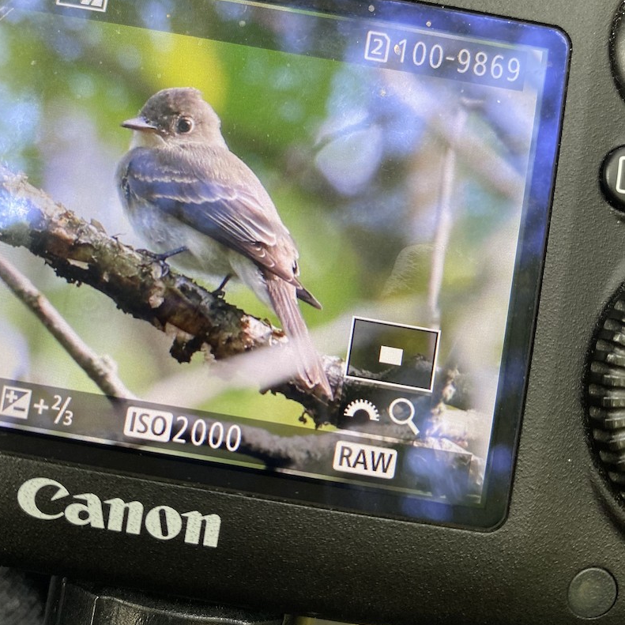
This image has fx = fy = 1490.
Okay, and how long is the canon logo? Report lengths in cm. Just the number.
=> 1.8
